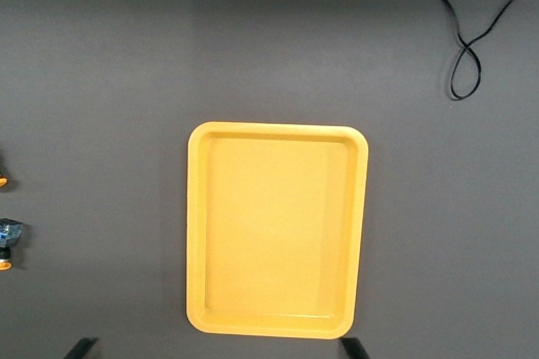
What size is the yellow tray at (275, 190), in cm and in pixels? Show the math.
Actual span ~ 33.3 cm
Opposite edges: (270, 335), (279, 124)
Span in pixels = sqrt((279 - 270)**2 + (335 - 124)**2) = 211 px
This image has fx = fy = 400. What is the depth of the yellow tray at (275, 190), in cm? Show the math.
Distance = focal length * actual span / span in pixels = 400 * 33.3 / 211 = 63.1 cm
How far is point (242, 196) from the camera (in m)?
0.631
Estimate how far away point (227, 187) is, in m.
0.630
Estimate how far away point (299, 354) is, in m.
0.676
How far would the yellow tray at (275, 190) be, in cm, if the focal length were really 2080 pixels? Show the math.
Distance = focal length * actual span / span in pixels = 2080 * 33.3 / 211 = 328.3 cm
